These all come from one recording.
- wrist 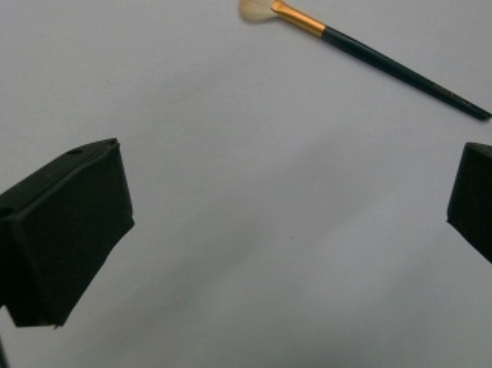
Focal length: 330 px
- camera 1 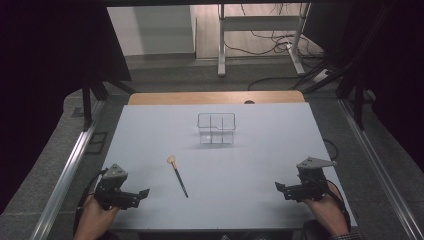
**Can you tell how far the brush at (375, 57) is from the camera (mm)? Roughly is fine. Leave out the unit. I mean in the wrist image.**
190

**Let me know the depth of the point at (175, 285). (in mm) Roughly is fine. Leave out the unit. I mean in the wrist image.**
150

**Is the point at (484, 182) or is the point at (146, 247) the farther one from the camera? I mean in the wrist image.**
point at (146, 247)

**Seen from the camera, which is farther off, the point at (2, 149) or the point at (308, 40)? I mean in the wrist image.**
point at (308, 40)

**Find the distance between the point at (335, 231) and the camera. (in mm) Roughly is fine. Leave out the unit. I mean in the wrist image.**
158

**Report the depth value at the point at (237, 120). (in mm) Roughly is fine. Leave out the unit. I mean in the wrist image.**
178

